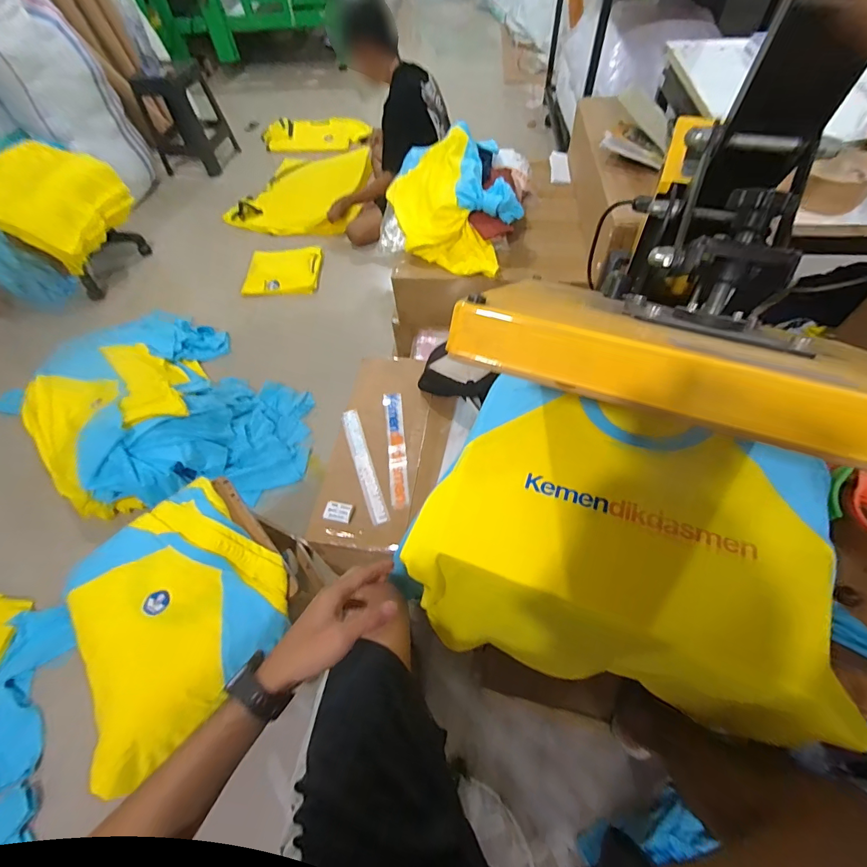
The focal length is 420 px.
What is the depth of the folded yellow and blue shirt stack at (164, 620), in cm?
68.9
